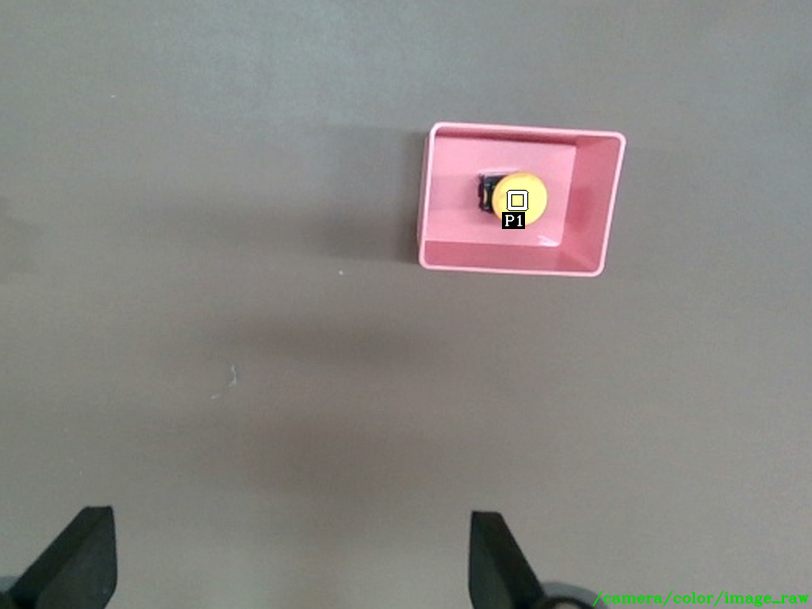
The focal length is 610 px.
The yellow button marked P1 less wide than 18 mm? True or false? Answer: false
